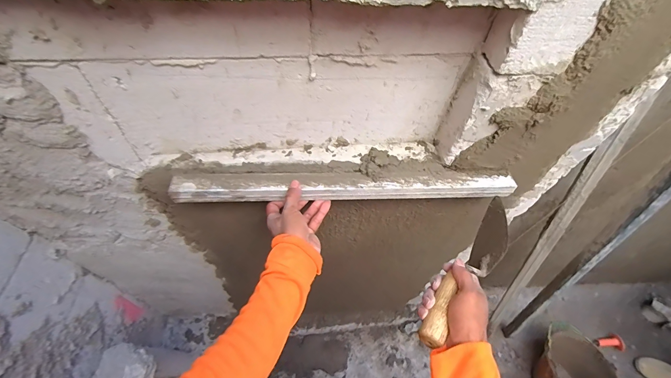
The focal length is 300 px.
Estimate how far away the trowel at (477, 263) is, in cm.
47.4
